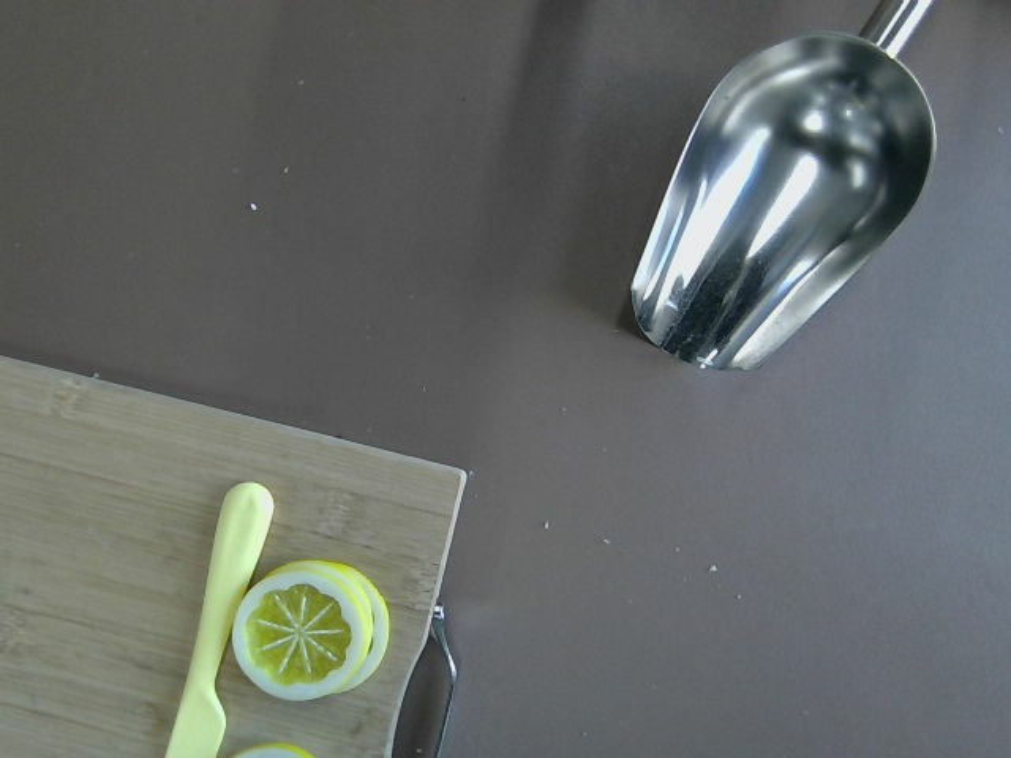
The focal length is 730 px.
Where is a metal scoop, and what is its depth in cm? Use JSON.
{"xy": [806, 161], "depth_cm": 31.7}
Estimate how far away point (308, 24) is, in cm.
34.8
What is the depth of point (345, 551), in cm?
33.0
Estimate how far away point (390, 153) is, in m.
0.347
